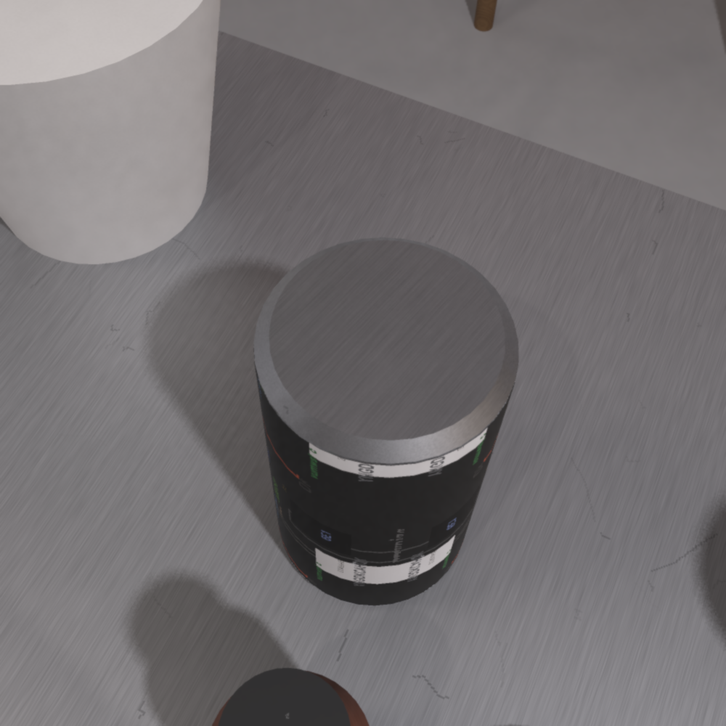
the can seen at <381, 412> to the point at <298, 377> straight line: 0.022 m
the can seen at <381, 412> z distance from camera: 0.222 m
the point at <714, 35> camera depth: 1.388 m
